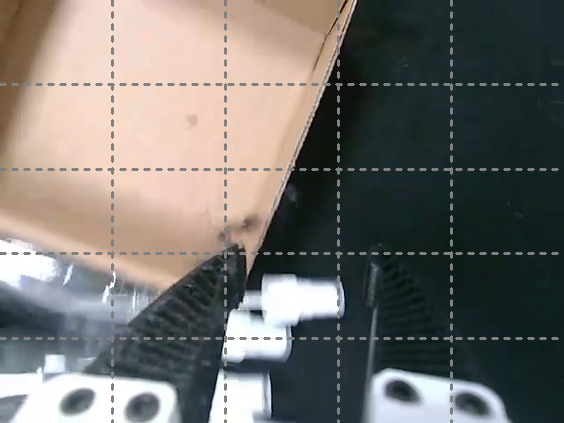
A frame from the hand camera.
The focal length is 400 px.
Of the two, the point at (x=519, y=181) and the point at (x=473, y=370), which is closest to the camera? The point at (x=473, y=370)
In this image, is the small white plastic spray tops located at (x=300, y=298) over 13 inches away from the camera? No
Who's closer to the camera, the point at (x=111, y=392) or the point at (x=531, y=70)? The point at (x=111, y=392)
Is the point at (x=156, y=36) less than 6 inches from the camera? No
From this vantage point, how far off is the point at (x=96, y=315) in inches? About 8.1 inches
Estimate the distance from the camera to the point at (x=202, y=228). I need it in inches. About 8.3 inches
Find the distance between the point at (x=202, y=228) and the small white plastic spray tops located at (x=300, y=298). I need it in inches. About 2.5 inches
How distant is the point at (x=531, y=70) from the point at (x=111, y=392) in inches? About 9.9 inches
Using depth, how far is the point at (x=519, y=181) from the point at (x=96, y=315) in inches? About 9.4 inches
